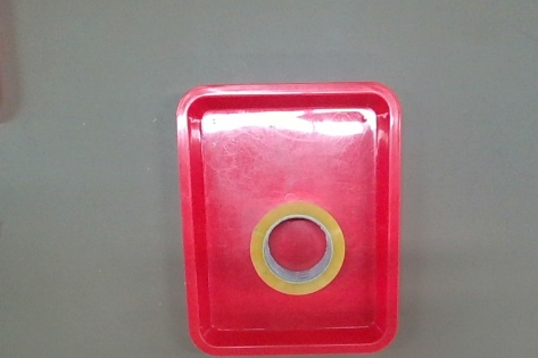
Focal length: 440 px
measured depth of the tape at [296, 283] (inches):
20.7
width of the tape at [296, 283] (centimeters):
11.0
